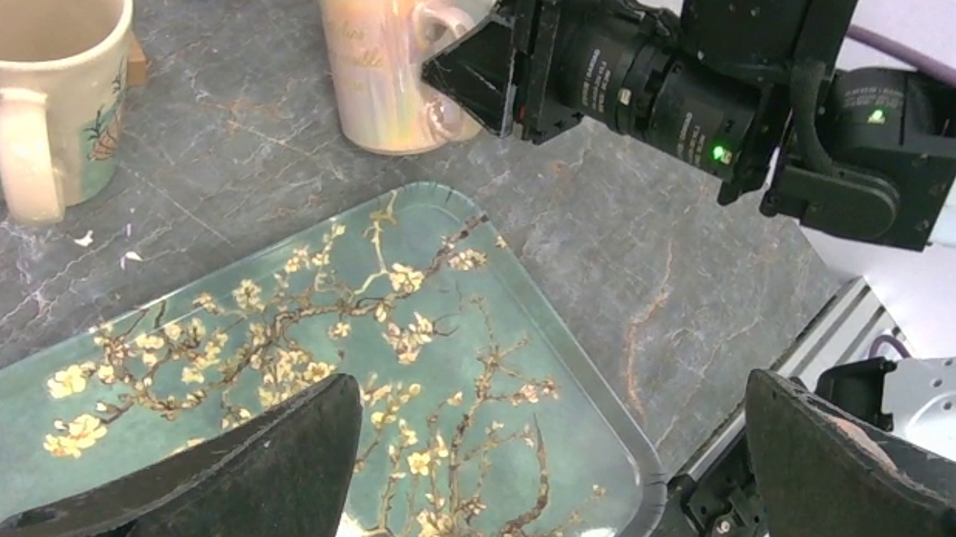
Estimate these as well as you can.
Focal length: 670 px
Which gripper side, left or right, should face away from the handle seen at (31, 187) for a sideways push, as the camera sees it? right
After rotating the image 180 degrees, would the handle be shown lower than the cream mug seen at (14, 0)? no
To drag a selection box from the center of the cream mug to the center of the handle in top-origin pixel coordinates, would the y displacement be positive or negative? positive
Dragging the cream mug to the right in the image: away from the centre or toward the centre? toward the centre
